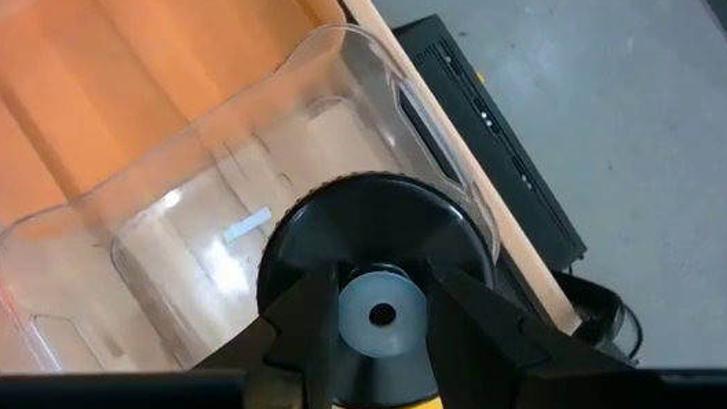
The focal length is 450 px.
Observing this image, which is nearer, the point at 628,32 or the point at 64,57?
the point at 64,57

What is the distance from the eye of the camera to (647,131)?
1273 millimetres

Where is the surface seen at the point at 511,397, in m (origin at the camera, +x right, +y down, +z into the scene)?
(0.020, 0.026, 0.062)

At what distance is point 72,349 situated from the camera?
28.2 cm

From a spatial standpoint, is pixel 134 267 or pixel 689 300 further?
pixel 689 300

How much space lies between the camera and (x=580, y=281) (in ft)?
1.220

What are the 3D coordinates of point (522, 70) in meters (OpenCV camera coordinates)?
(0.434, -0.366, 1.243)

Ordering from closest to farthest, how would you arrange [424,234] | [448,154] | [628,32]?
[424,234], [448,154], [628,32]

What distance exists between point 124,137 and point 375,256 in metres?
0.296

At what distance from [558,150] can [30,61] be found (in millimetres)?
1213

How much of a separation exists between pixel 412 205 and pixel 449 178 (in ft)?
0.694

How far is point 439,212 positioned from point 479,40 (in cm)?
123.7

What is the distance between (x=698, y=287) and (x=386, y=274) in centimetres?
152.9

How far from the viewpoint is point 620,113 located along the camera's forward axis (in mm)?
1267

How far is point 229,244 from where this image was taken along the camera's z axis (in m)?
0.346

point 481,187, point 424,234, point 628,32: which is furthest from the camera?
point 628,32

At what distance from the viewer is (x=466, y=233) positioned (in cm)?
12.0

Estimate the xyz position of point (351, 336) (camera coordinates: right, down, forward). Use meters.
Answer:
(-0.003, 0.029, 0.099)

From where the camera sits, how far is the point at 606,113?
1263 millimetres

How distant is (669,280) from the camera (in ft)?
4.198

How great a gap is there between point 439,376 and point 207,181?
0.960 feet

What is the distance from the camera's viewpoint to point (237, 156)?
1.136 feet

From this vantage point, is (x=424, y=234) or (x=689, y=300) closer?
(x=424, y=234)
